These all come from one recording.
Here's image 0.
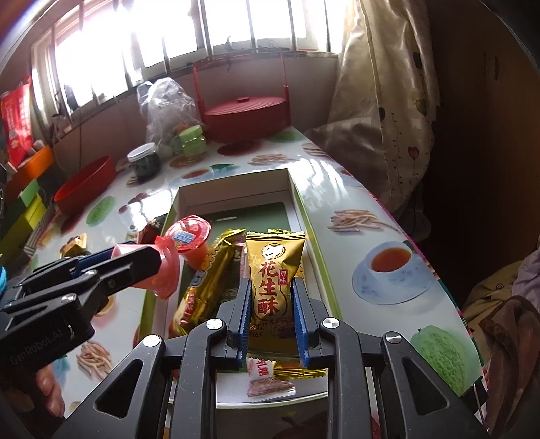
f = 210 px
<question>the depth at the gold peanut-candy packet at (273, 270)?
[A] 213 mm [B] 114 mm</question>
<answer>B</answer>
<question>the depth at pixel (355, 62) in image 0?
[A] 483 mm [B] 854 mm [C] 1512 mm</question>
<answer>A</answer>
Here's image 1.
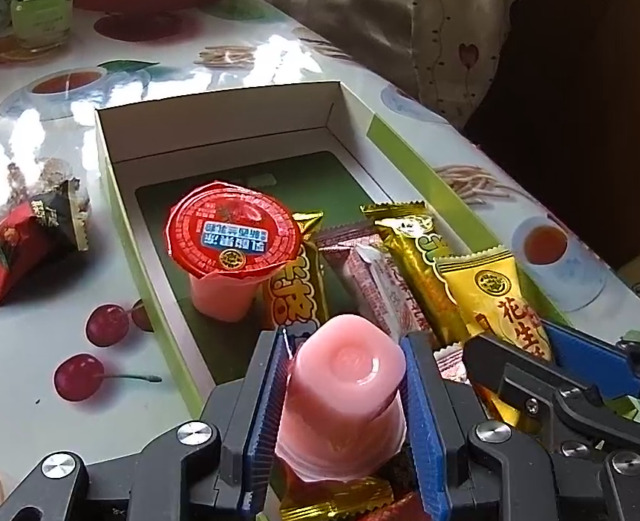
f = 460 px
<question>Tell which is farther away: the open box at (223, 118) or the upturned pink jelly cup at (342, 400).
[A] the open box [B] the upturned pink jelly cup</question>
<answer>A</answer>
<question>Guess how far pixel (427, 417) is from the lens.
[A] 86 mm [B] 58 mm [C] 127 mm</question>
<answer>A</answer>
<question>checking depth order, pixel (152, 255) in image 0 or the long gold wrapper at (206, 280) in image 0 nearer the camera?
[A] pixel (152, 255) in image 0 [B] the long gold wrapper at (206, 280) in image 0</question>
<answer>A</answer>
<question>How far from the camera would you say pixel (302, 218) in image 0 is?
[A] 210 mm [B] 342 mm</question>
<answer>A</answer>
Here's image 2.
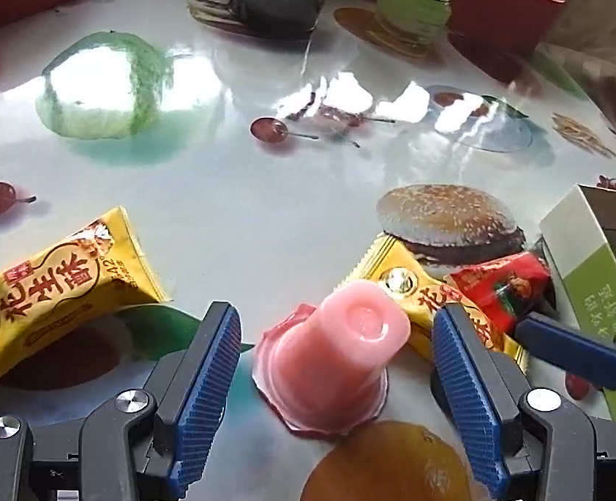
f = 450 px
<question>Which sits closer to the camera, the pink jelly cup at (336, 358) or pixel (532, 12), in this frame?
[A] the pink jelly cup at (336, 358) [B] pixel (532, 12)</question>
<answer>A</answer>
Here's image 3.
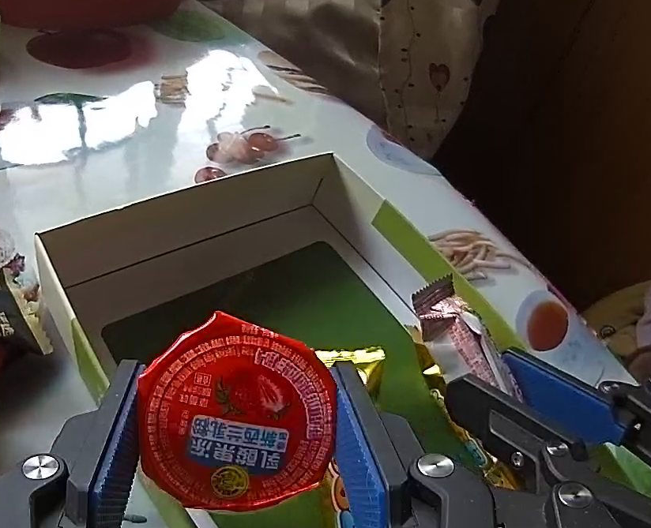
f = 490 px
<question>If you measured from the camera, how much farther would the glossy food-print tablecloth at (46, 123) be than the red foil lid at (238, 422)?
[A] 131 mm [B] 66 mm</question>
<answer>A</answer>
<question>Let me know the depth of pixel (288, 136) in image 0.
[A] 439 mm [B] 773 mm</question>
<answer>A</answer>
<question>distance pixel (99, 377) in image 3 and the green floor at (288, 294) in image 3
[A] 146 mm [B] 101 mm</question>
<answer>B</answer>
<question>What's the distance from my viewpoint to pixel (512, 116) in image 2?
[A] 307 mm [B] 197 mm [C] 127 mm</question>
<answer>A</answer>
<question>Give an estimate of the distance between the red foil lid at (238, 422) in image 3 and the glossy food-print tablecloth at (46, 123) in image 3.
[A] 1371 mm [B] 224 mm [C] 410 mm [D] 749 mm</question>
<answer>B</answer>
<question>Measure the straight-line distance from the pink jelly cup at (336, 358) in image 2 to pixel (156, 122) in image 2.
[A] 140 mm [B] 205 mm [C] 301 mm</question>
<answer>A</answer>
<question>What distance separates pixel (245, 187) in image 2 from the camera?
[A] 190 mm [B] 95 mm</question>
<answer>A</answer>
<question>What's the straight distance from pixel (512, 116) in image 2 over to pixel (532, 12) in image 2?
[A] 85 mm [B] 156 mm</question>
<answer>B</answer>
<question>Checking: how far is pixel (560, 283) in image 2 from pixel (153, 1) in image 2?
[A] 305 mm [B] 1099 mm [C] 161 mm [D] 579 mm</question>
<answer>A</answer>
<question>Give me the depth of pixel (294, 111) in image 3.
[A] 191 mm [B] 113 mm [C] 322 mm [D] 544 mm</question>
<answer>C</answer>
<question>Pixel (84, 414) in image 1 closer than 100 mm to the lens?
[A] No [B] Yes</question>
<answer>A</answer>
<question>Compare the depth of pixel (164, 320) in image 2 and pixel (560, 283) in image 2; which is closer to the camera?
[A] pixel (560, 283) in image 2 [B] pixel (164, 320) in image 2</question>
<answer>B</answer>
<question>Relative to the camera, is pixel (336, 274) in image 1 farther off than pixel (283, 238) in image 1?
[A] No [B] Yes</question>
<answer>B</answer>
